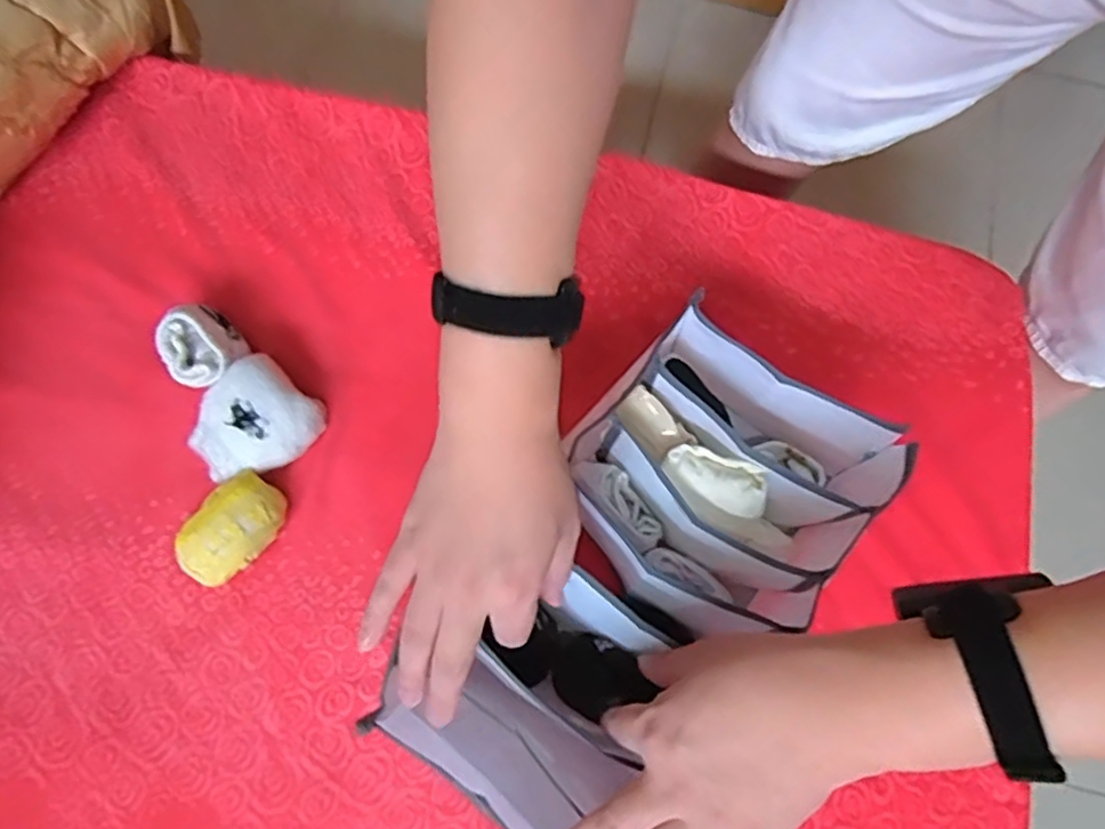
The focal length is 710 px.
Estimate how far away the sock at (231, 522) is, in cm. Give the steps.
Opposite edges: (186, 575), (274, 486)
Physical span ~ 9.0 cm
Apparent span = sqrt((274 - 186)**2 + (575 - 486)**2) = 125 px
Depth = focal length * physical span / apparent span = 710 * 9.0 / 125 = 51.1 cm
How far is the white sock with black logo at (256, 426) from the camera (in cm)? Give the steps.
Opposite edges: (297, 388), (210, 478)
Physical span ~ 9.4 cm
Apparent span = sqrt((297 - 210)**2 + (478 - 388)**2) = 125 px
Depth = focal length * physical span / apparent span = 710 * 9.4 / 125 = 53.4 cm
